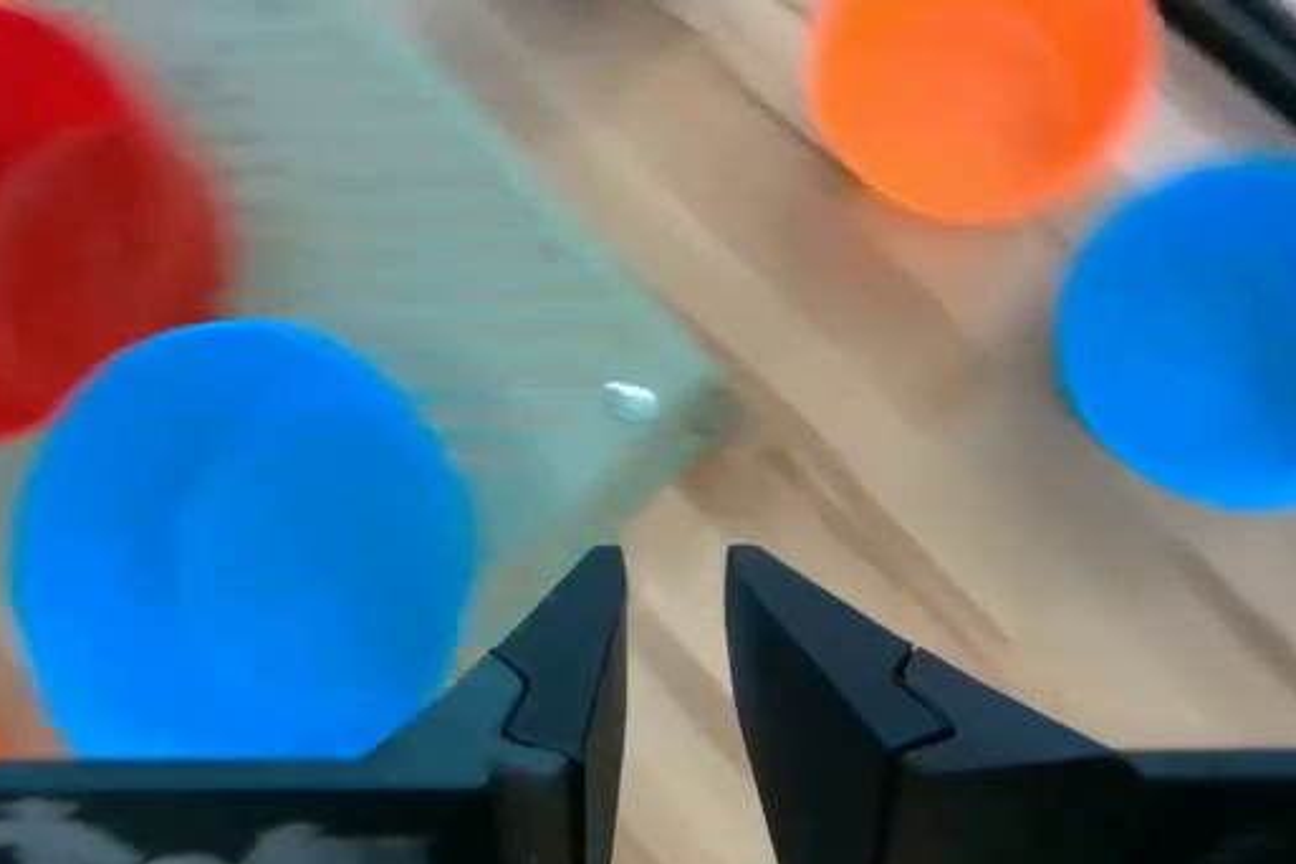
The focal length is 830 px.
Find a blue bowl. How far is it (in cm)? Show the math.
Location: (1244, 294)
Edge pixels: (1241, 160), (1241, 509)
Span in the image = 509 - 160 = 349 px
Actual span ≈ 12.3 cm
Distance from the camera = focal length · actual span / span in the image = 830 · 12.3 / 349 = 29.3 cm
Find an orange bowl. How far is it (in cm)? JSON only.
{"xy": [976, 92], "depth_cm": 33.7}
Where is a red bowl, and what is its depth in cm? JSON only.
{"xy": [16, 223], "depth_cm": 25.4}
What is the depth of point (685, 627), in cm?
35.2
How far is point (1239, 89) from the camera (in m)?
0.32
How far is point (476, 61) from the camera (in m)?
0.39
